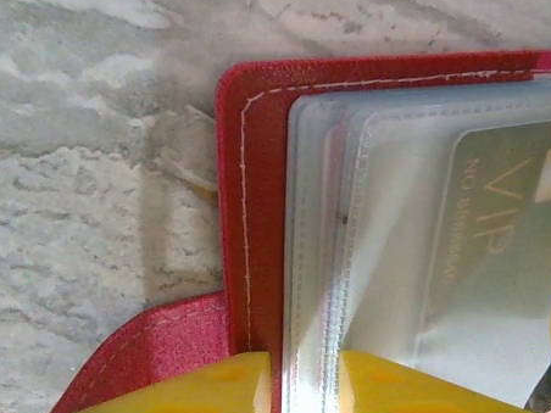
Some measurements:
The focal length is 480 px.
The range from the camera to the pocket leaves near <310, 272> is 82 mm.
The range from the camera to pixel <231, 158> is 73 mm.
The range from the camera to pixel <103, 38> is 64 mm.
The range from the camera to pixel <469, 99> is 74 mm.
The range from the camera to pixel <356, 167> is 72 mm.
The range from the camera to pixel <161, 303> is 86 mm.
